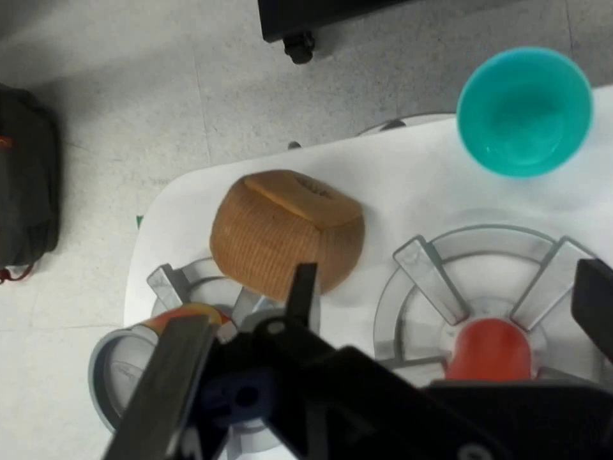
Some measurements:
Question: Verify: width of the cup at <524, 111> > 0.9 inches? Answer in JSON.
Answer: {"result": true}

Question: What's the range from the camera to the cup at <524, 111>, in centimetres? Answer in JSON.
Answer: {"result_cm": 20.3}

